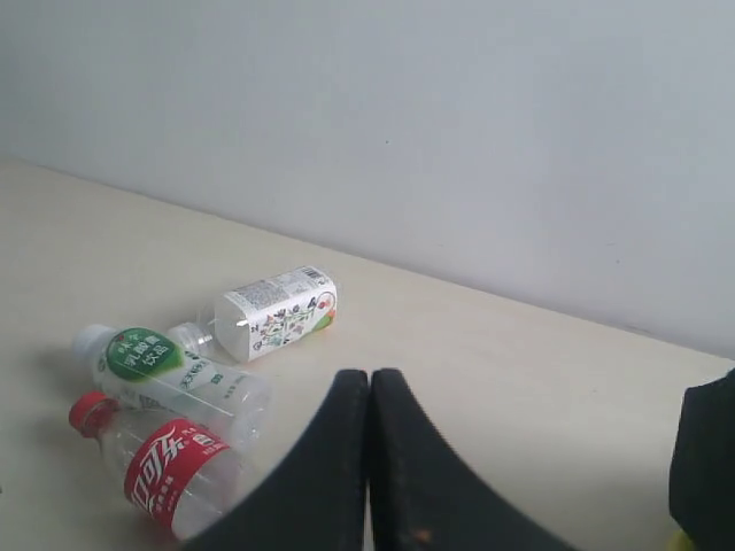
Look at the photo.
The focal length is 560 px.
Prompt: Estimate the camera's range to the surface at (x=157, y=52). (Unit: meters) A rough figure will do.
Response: approx. 0.74m

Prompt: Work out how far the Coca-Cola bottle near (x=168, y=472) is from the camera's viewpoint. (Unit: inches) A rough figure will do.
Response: approx. 14in

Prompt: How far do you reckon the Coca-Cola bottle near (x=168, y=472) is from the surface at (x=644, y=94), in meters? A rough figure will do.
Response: approx. 0.56m

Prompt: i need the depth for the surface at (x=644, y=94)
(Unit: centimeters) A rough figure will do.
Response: approx. 59cm

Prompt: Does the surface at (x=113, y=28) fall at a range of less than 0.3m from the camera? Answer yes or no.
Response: no

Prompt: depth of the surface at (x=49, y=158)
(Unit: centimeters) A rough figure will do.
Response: approx. 89cm

